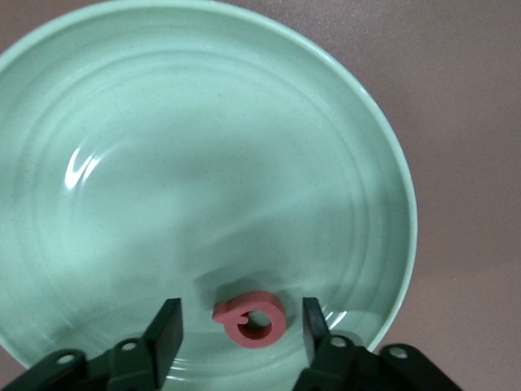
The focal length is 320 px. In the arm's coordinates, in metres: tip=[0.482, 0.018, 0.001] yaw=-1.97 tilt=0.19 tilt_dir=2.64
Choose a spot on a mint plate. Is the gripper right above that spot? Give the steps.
Mint plate: pixel (122, 163)
Where the gripper would land: (241, 311)
Offset right in the image ≈ -0.052 m
Offset up in the image ≈ 0.078 m
Image right, in the arm's axes = (cos(yaw), sin(yaw)) = (cos(-1.97), sin(-1.97)) = (-0.389, -0.921)
Image up, in the arm's axes = (-sin(yaw), cos(yaw)) = (0.921, -0.389)
Move = offset right × image right + offset up × image up = -0.052 × (-0.389, -0.921) + 0.078 × (0.921, -0.389) = (0.092, 0.018) m
Target = tip + move = (0.482, 0.018) + (0.092, 0.018) = (0.574, 0.036) m
Length of the move = √(0.092² + 0.018²) = 0.094 m
Lined up (within 0.02 m)? 0.094 ≥ 0.02, so no
